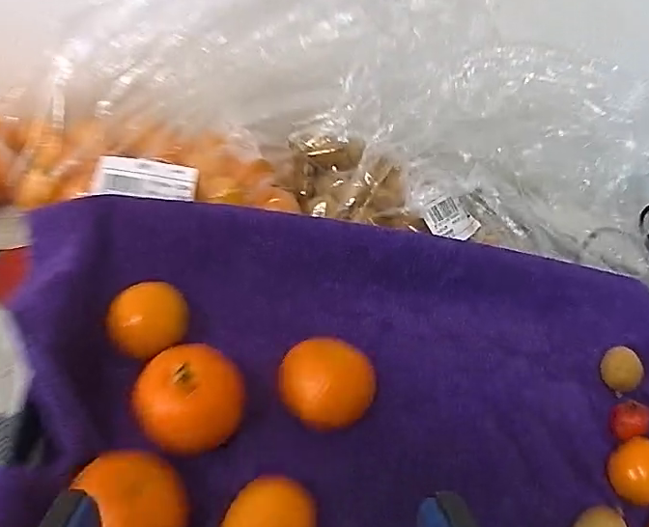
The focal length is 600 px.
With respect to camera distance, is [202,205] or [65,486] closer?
[65,486]

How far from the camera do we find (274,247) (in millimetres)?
299

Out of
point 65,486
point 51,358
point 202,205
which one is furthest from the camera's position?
point 202,205

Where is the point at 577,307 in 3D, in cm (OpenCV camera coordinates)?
(15.1, 2.2, 33.1)

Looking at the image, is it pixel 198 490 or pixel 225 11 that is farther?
pixel 225 11

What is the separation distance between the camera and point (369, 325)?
0.984 ft

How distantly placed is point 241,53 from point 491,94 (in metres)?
0.160

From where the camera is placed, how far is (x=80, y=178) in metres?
0.309

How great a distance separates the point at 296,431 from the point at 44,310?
0.115 meters

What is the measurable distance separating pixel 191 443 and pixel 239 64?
9.11 inches

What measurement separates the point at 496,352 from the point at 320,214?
126mm

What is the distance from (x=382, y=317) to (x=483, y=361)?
57mm

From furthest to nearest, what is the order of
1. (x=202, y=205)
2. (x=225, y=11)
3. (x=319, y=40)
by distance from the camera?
(x=319, y=40), (x=225, y=11), (x=202, y=205)

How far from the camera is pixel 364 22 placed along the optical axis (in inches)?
13.98

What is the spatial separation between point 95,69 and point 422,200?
0.666 feet

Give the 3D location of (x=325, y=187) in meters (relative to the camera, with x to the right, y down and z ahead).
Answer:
(0.001, -0.045, 0.348)

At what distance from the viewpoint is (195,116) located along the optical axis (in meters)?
0.334

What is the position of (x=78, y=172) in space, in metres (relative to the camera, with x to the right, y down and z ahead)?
(-0.135, -0.054, 0.310)

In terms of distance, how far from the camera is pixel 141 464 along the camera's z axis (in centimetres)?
18.2

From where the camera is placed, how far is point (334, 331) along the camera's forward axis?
290 millimetres

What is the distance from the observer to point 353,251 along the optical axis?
0.308 m

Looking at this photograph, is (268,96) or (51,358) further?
(268,96)

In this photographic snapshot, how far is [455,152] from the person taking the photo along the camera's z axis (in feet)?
1.212
